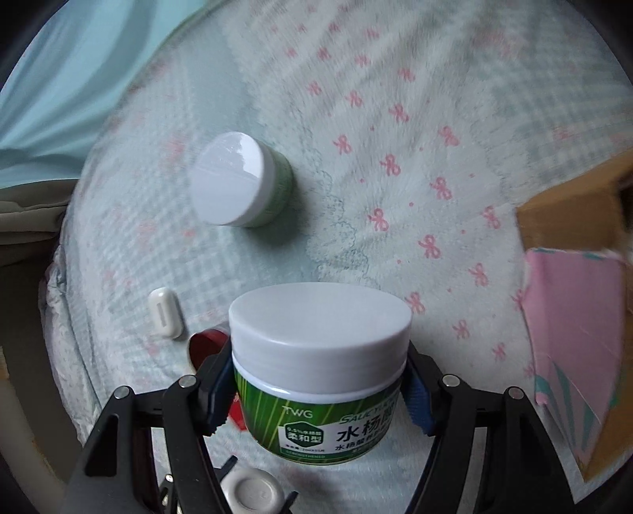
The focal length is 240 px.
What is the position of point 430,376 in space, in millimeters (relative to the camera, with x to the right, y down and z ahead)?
(42, 39, 76)

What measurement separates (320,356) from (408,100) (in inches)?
6.83

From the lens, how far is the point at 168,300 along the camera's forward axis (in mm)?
228

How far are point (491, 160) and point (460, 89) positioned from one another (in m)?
0.06

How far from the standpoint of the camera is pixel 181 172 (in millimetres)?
215

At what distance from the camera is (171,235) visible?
0.23m

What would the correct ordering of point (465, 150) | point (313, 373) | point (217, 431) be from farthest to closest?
point (217, 431)
point (465, 150)
point (313, 373)

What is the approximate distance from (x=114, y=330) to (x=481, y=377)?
532mm

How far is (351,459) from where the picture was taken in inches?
2.72

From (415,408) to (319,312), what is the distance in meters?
0.05

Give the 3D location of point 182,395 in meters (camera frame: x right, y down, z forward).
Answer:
(-0.045, 0.042, 0.065)

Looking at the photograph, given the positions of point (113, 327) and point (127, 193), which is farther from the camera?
point (113, 327)

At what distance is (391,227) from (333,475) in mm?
249

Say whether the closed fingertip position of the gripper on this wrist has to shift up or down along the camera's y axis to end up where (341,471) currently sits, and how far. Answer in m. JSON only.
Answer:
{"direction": "down", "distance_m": 0.169}

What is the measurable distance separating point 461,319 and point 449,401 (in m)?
0.09

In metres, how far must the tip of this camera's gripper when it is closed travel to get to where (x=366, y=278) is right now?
0.06

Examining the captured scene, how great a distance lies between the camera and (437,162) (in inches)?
5.29

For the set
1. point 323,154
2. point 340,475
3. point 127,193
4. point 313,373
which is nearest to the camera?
point 313,373

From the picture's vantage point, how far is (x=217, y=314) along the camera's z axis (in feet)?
0.71

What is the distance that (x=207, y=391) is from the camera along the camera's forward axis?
0.07 metres

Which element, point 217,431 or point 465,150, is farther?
point 217,431

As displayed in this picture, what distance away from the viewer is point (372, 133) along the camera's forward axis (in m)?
0.15

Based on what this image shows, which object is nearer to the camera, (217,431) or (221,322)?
(221,322)

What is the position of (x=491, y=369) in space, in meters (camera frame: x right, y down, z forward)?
(0.128, 0.073, 0.133)

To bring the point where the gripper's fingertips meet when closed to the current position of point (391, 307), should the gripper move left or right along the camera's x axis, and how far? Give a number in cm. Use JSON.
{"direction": "right", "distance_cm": 2.8}

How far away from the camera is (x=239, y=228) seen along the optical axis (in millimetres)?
196

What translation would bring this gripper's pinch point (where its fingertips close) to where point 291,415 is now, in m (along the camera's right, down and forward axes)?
(-0.009, 0.008, -0.065)
